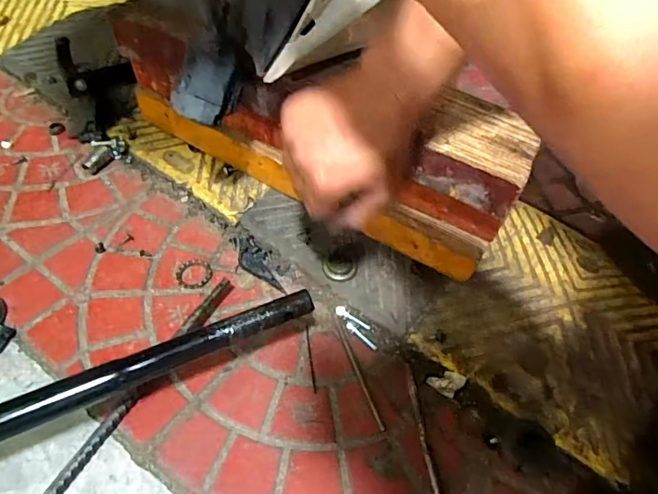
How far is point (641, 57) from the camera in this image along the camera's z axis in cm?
14.5

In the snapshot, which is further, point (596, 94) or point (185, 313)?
point (185, 313)

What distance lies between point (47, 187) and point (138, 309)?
0.23 meters

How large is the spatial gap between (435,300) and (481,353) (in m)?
0.07

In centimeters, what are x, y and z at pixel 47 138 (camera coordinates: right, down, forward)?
(-38.1, -14.7, 66.4)

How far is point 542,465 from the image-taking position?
1.461 ft

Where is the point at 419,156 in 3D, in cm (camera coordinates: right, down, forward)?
(8.8, -8.9, 47.2)

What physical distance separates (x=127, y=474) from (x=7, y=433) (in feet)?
0.33

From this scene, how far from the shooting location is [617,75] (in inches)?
5.87

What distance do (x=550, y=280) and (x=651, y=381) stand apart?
144mm

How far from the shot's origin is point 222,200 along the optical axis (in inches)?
23.76

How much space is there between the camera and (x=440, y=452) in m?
0.46

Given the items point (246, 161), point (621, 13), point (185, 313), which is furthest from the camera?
point (246, 161)

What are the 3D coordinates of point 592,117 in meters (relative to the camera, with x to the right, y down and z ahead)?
(0.086, -0.042, 0.157)

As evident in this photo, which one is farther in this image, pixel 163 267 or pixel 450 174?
pixel 163 267

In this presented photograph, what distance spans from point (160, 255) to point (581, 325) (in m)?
0.48

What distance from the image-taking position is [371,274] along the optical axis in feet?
1.82

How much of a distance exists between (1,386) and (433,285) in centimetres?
44.6

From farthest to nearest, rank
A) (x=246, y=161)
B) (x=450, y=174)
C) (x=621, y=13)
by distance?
(x=246, y=161), (x=450, y=174), (x=621, y=13)

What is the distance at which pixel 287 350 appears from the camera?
0.50m

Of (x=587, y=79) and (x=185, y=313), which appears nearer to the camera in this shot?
(x=587, y=79)

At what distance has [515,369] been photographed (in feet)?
1.62

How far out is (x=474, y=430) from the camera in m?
0.47
